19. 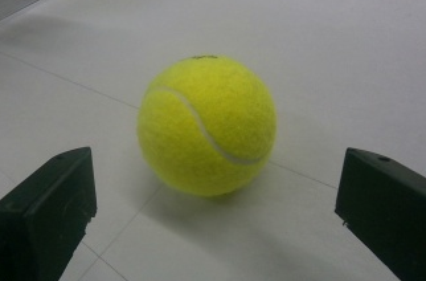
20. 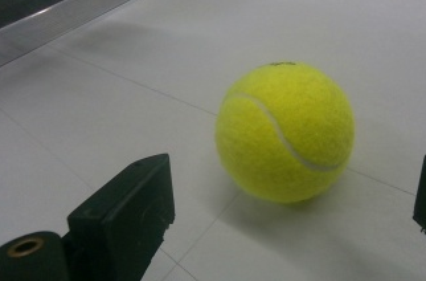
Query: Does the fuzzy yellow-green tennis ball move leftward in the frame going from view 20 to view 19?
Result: Yes
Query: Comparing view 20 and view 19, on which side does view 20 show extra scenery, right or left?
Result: Left
